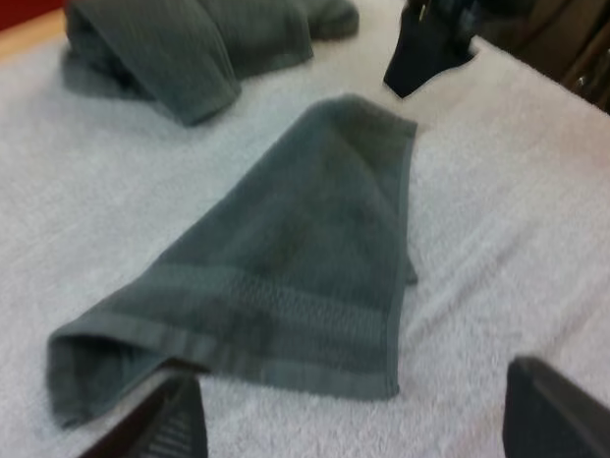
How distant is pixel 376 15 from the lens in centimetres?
59.4

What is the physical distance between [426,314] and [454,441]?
0.08 meters

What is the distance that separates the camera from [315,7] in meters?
0.56

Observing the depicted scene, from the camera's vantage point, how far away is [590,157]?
49.3 cm

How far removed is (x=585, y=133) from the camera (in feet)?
1.68

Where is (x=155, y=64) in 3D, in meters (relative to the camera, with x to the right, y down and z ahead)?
(-0.120, -0.132, 0.489)

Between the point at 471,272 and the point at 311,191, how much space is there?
0.13 metres

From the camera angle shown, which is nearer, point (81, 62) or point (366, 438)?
point (366, 438)

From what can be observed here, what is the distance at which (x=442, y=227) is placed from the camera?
17.25 inches

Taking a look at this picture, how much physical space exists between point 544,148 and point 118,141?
344 mm

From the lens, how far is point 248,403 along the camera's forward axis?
35.0 centimetres

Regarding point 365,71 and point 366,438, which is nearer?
point 366,438

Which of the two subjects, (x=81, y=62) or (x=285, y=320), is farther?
(x=81, y=62)

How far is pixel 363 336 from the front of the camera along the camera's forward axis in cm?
38.1

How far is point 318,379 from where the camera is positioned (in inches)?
14.26

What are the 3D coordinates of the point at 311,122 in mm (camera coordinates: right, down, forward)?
(6, -87, 491)

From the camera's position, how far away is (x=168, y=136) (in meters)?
0.47

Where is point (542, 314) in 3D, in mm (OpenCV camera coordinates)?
(160, 58, 399)

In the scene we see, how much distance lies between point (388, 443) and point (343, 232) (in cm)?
15.0

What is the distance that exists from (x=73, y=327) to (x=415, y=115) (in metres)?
0.32

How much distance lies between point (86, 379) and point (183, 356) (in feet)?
0.18
